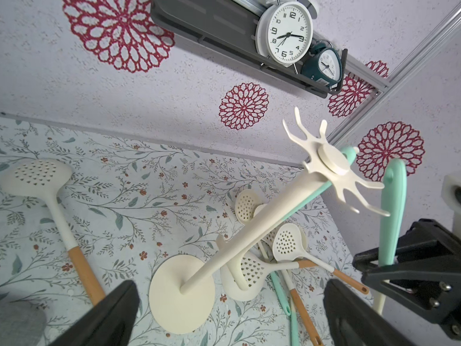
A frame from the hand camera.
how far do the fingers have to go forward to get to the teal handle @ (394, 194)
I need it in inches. 3.0 inches
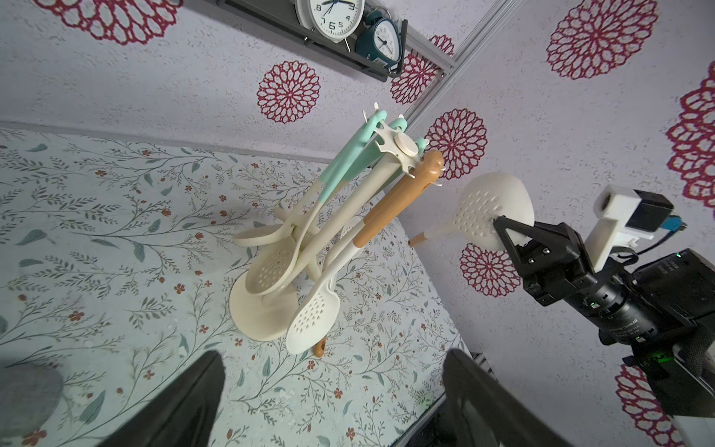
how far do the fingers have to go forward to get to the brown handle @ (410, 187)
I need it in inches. 6.4 inches
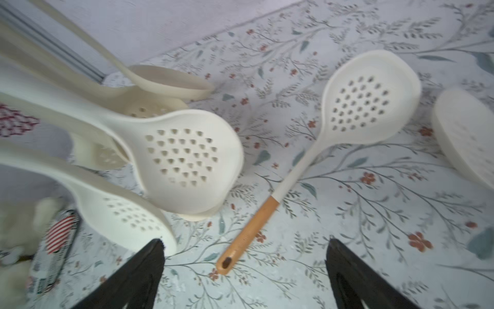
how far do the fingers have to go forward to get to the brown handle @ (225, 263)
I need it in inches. 3.6 inches
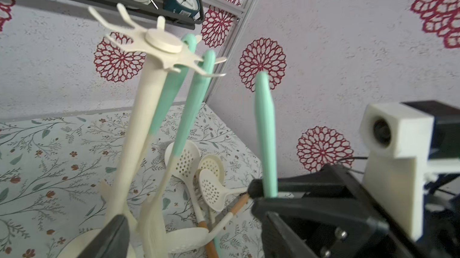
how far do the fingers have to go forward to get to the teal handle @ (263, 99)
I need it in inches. 2.5 inches
